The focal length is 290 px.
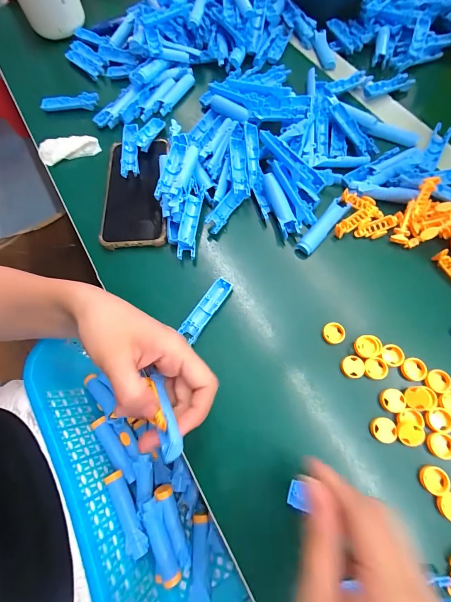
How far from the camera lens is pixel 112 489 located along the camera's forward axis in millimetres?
313

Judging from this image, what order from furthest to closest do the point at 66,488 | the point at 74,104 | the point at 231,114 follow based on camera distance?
the point at 74,104 → the point at 231,114 → the point at 66,488

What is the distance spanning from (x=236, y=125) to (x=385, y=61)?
276mm

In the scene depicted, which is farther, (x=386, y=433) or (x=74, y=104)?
(x=74, y=104)

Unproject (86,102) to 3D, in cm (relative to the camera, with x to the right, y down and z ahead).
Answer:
(-19.8, -28.1, 41.1)

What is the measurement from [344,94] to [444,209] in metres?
0.22

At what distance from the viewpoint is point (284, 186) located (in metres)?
0.32

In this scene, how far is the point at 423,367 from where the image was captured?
0.848 feet

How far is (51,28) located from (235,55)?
30.8 cm

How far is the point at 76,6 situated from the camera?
46.6 centimetres

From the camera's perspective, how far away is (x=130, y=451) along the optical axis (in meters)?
0.35

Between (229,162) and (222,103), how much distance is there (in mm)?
102

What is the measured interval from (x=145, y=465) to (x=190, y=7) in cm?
63.7

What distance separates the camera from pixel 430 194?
0.996 feet

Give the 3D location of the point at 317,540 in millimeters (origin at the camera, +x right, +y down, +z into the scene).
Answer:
(46, 121, 147)

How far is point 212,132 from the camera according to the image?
373 millimetres

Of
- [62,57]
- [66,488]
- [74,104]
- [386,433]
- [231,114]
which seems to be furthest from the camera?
[62,57]

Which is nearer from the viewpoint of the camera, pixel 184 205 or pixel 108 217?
pixel 184 205

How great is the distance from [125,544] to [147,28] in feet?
2.11

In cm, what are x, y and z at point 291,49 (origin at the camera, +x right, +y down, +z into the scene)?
(10.1, -38.5, 44.6)

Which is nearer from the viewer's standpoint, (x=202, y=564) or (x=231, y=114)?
(x=202, y=564)

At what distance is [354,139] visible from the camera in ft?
1.17

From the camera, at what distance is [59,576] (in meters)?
0.26
